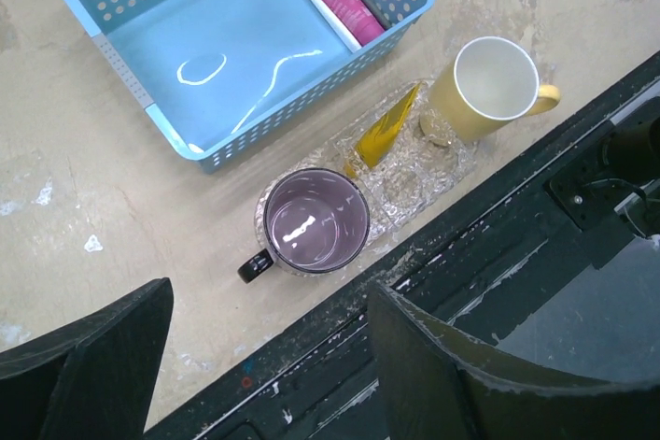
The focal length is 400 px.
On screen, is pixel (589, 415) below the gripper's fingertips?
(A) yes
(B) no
A
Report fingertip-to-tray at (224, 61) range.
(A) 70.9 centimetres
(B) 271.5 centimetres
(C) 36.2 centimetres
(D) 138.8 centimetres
C
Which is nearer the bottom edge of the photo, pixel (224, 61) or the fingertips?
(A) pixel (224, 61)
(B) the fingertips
B
